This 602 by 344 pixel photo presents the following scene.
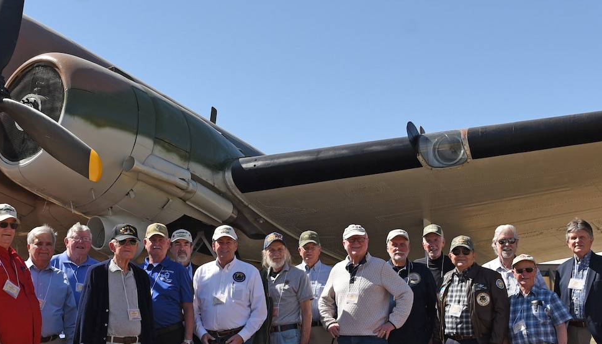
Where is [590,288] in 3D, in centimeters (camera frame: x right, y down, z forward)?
(235, 97, 616)

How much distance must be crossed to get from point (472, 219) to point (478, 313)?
5171 millimetres

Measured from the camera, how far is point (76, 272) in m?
5.45

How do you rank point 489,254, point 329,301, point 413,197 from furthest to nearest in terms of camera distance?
point 489,254
point 413,197
point 329,301

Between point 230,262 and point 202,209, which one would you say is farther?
point 202,209

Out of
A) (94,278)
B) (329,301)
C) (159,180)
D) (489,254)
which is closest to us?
(94,278)

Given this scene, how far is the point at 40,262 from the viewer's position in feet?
17.4

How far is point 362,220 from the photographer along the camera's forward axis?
10426 millimetres

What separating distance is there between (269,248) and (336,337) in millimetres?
956

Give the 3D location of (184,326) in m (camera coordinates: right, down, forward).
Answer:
(-0.93, 1.24, 5.58)

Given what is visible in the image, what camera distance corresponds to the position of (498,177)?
933cm

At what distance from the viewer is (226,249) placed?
5807mm

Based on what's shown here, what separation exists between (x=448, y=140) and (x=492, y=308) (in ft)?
9.96

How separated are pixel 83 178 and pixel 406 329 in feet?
12.2

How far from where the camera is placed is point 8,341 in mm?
4551

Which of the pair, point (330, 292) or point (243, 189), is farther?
point (243, 189)

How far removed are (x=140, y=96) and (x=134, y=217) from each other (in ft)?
4.63

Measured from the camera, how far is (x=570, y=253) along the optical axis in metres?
14.3

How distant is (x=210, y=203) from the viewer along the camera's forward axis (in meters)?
8.68

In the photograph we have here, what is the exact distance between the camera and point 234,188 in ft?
29.9

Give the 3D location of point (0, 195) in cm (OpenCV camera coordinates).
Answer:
(-387, 30, 886)

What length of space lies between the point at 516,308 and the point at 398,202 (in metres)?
3.79

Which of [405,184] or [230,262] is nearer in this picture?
[230,262]
